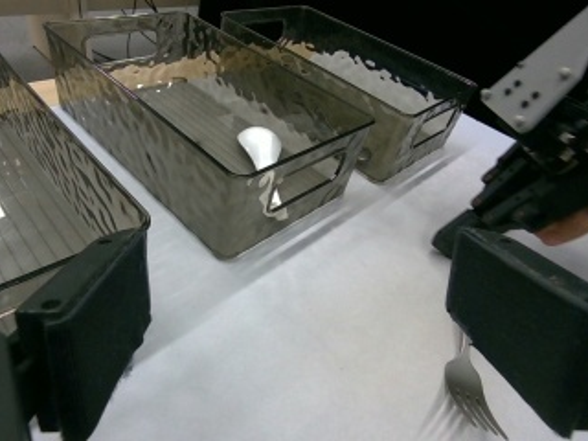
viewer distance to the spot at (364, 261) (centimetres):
31.4
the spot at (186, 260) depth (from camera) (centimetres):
27.4
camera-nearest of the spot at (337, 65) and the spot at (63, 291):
spot at (63, 291)
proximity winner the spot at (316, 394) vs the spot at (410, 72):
spot at (316, 394)
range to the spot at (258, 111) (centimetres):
41.2
